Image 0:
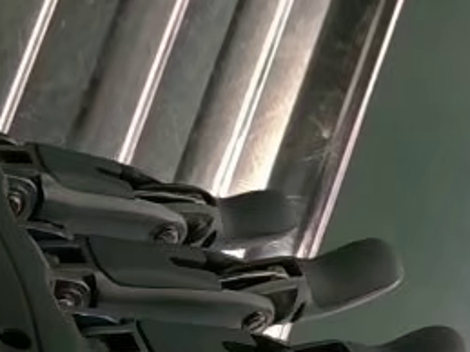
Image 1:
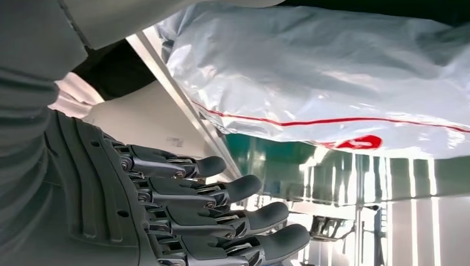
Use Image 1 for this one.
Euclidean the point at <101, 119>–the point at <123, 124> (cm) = 8.9
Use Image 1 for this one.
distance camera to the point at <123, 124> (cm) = 100.5
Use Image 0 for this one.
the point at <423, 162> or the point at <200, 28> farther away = point at <423, 162>
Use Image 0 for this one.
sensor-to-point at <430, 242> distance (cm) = 54.2
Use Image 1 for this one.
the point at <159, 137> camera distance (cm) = 98.5
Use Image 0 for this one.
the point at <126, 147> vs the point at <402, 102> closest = point at <126, 147>
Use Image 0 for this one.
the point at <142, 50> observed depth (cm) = 26.6
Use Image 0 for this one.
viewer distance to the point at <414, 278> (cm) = 53.8
